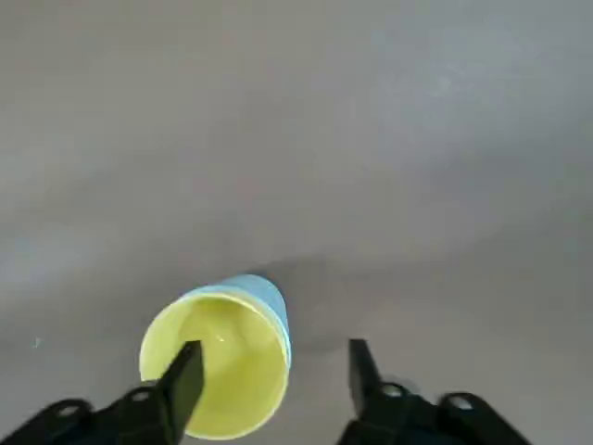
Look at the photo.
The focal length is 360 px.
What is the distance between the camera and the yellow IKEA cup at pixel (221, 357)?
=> Estimated at 22.3 cm.
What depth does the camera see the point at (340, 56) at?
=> Maybe 26.5 cm.
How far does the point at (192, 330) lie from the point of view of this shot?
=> Its depth is about 21.9 cm.
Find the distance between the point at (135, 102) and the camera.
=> Roughly 27.5 cm from the viewpoint.
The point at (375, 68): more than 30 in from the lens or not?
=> No.
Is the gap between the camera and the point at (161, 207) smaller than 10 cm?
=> No.
